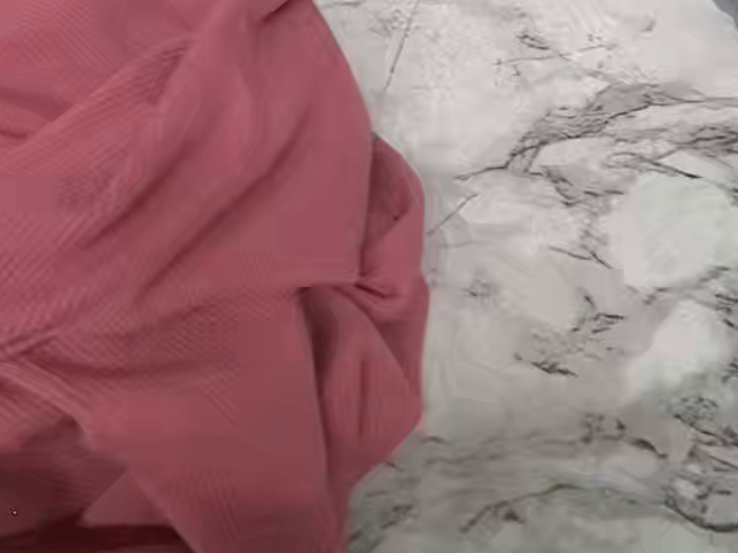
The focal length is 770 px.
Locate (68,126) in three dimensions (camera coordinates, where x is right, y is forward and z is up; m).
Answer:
(-0.060, 0.153, 0.029)

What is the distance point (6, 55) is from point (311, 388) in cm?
9.1

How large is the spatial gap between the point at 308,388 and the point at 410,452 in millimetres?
44

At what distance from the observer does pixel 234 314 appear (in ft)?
0.53

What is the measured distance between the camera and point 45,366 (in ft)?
0.48

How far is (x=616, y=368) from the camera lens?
0.21 meters

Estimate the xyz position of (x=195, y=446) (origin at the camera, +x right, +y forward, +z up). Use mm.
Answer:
(-33, 154, -29)

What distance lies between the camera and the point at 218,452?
0.15 metres

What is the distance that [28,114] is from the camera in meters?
0.16

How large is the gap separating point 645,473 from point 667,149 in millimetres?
113

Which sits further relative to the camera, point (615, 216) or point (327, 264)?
point (615, 216)

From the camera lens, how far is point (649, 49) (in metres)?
0.29

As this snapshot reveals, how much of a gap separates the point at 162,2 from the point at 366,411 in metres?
0.10

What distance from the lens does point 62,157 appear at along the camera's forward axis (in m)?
0.15

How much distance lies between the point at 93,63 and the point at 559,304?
0.14m

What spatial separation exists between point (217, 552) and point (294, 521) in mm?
15

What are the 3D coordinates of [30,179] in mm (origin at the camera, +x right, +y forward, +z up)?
(-63, 145, 18)

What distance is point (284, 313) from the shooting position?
0.553ft

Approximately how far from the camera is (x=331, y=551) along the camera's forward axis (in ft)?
0.53
